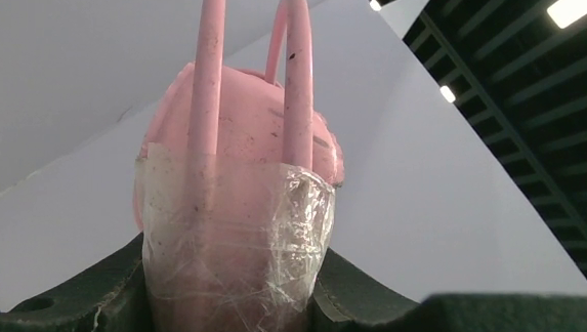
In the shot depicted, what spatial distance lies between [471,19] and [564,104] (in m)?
0.613

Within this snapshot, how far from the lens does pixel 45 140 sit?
28.14 inches

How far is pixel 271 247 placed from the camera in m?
0.079

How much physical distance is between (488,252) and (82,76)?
2.396 feet

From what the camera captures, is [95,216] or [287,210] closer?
[287,210]

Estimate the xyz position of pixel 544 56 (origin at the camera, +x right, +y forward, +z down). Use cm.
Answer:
(114.9, 213.5, -50.3)

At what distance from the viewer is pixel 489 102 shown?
97.29 inches

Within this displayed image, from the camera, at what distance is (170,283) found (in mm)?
77

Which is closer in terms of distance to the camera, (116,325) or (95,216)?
(116,325)

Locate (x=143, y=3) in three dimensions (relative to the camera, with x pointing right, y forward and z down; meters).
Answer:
(-0.195, 0.559, -0.212)

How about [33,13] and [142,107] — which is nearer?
[33,13]

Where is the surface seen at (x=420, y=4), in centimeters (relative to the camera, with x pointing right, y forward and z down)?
(33.0, 119.1, -42.4)

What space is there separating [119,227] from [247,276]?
2.573ft

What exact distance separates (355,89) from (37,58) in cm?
54.6

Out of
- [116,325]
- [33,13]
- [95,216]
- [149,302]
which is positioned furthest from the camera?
[95,216]

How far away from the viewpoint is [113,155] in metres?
0.811

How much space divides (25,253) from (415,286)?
706mm

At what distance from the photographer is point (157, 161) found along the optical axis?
0.079 meters

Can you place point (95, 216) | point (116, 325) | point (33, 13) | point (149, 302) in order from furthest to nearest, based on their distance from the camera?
point (95, 216) > point (33, 13) > point (149, 302) > point (116, 325)

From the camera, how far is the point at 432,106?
852 mm

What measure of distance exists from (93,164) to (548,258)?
83.8 centimetres

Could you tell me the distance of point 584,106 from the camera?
2.092m

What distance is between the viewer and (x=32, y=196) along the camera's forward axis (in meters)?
0.789
